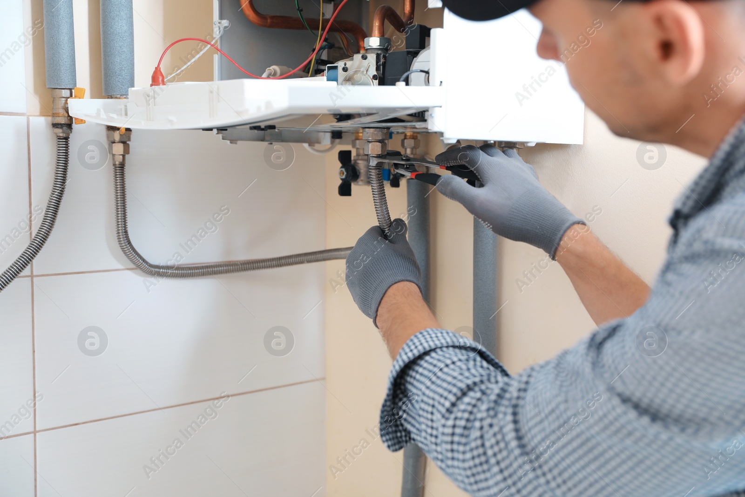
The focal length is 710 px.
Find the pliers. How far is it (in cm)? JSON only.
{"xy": [426, 177], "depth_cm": 89.8}
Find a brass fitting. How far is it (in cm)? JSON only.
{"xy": [61, 111], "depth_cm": 113.1}
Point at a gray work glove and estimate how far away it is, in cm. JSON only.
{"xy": [506, 196], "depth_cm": 84.6}
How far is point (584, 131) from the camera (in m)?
0.94
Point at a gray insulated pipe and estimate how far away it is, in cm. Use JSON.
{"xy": [485, 286], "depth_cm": 103.3}
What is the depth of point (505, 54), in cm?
86.0
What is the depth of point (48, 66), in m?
1.11
